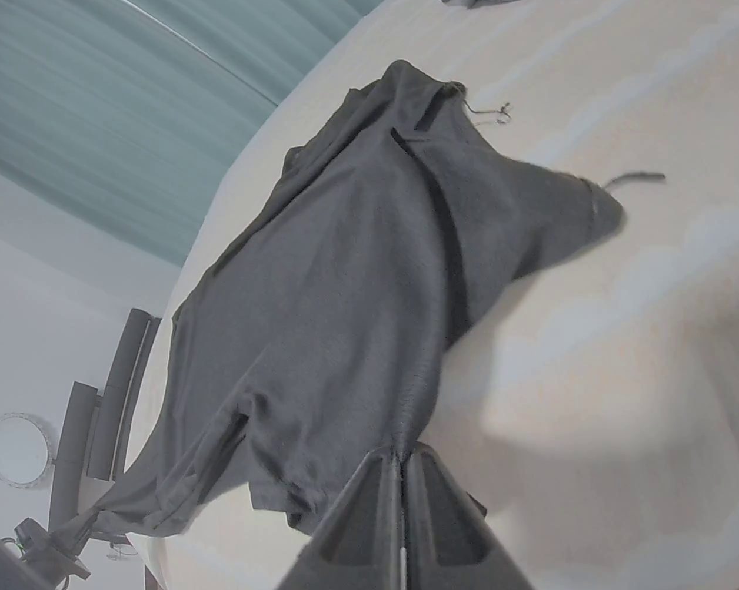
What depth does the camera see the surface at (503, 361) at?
Depth: 97 millimetres.
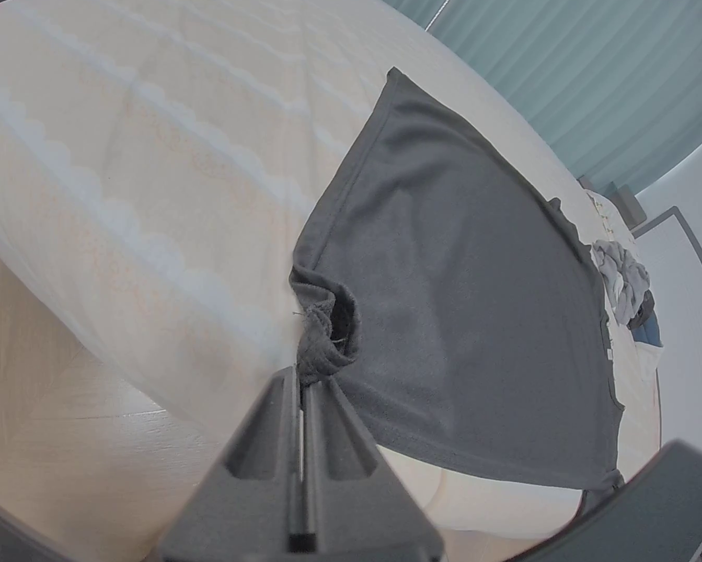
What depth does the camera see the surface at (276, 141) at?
Depth: 158 millimetres.
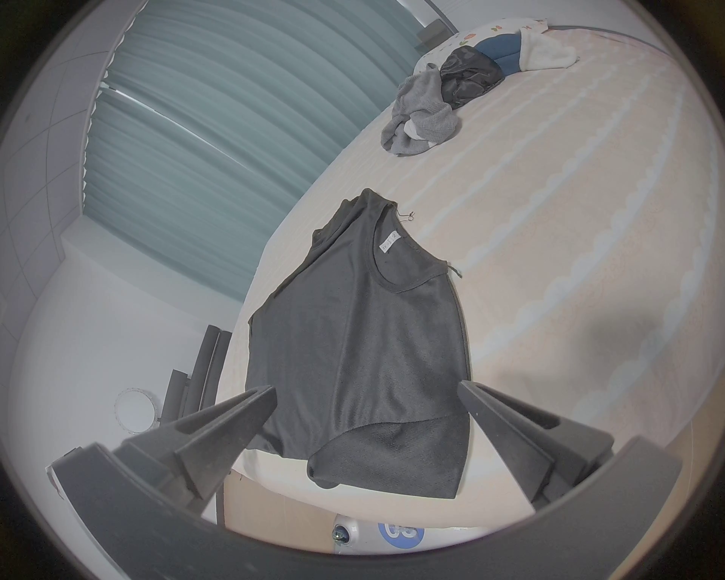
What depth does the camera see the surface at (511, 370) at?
Depth: 109 millimetres.
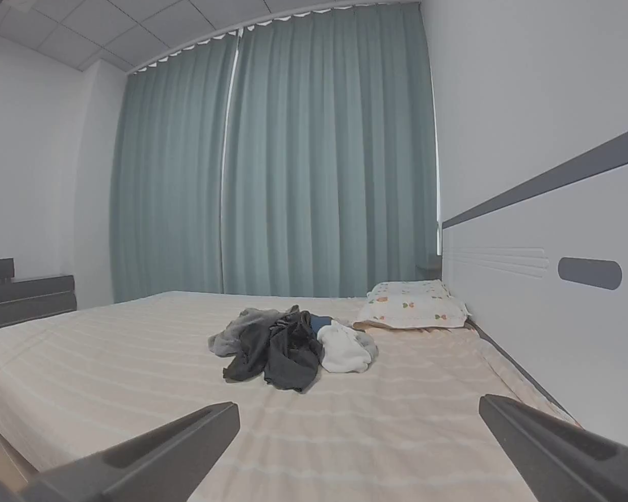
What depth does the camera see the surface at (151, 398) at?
Depth: 480 millimetres.
